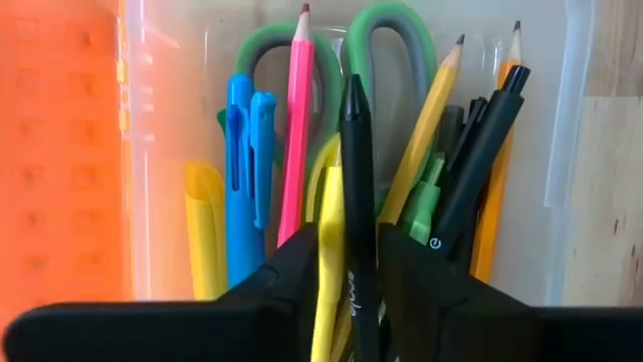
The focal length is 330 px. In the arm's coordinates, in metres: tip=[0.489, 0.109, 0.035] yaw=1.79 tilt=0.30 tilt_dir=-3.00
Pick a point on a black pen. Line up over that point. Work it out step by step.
Black pen: at (357, 181)
Spot straight below the gripper: (353, 240)
Error right in the image ≈ -0.001 m
Error up in the image ≈ 0.020 m
Image right, in the arm's axes = (cos(yaw), sin(yaw)) = (cos(1.79), sin(1.79)) = (-0.217, 0.976)
Image up, in the arm's axes = (-sin(yaw), cos(yaw)) = (-0.976, -0.217)
Move = error right × image right + error up × image up = -0.001 × (-0.217, 0.976) + 0.020 × (-0.976, -0.217) = (-0.019, -0.005) m
Target = tip + move = (0.489, 0.109) + (-0.019, -0.005) = (0.470, 0.104) m
Length of the move = √((-0.019)² + (-0.005)²) = 0.01965 m
Lined up already (within 0.02 m)? 0.01965 < 0.02, so yes
